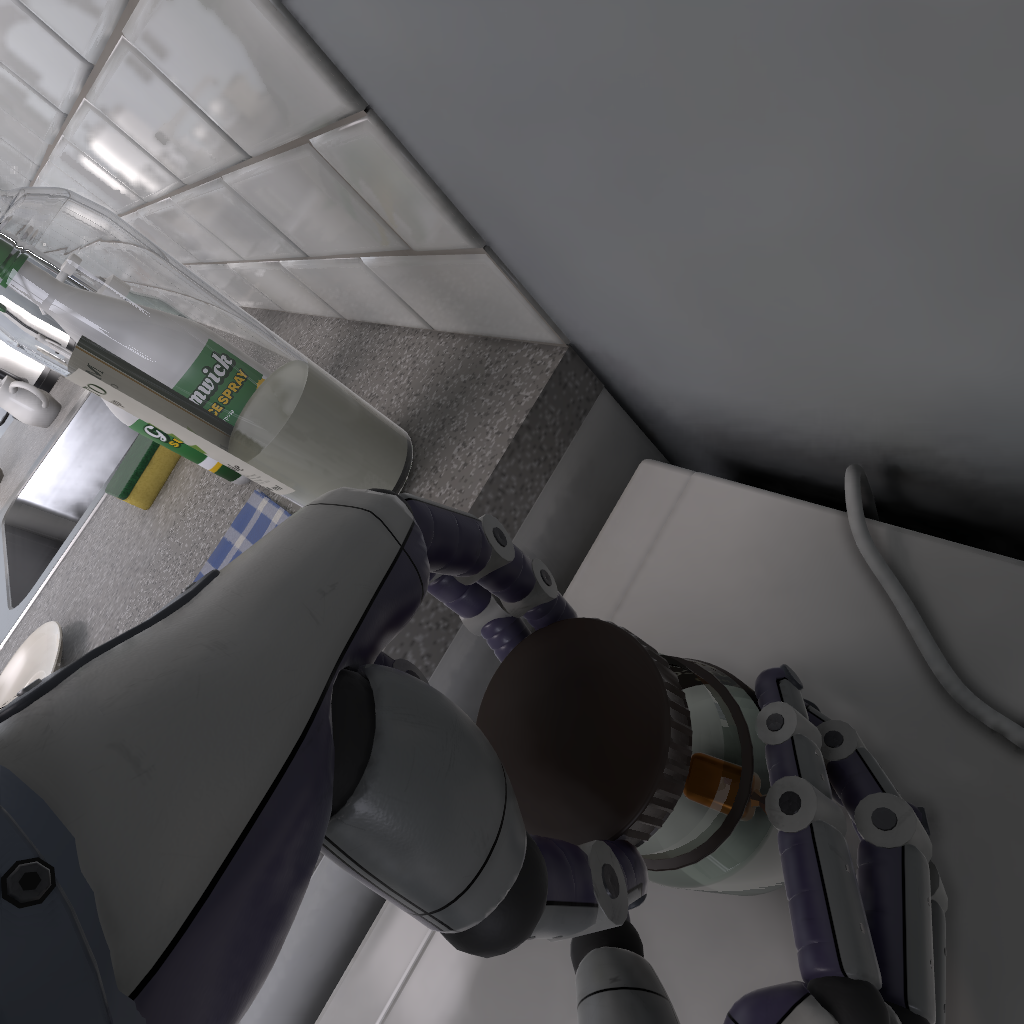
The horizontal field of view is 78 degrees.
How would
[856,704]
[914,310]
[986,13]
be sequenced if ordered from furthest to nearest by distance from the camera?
[856,704] > [914,310] > [986,13]

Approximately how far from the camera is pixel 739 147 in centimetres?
17.7

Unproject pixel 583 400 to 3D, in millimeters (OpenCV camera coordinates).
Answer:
(43, -67, 378)

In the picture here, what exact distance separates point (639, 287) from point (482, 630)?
6.35 inches

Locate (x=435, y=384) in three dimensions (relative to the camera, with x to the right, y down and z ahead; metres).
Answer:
(-0.052, -0.087, 0.429)

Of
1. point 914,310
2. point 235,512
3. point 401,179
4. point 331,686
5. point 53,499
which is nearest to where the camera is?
point 331,686

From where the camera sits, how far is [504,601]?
198 mm

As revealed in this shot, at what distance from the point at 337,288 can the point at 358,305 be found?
20 millimetres

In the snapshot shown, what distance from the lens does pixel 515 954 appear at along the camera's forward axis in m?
0.28

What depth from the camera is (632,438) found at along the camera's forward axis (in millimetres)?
416

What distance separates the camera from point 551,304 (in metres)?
0.33

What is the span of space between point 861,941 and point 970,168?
184mm

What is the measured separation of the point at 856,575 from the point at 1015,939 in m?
0.13

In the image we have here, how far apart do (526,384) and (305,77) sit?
0.18 m

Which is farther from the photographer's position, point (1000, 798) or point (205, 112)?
point (205, 112)

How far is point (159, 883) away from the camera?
0.204 ft

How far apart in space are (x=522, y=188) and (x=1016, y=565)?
23.7 centimetres

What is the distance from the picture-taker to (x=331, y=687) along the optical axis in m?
0.09

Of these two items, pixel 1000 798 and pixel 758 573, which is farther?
pixel 758 573

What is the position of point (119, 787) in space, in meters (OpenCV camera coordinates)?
(-0.040, 0.028, 0.065)

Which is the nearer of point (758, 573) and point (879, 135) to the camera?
point (879, 135)

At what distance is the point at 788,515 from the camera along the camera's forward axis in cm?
29.8

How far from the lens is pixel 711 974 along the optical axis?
0.23 meters
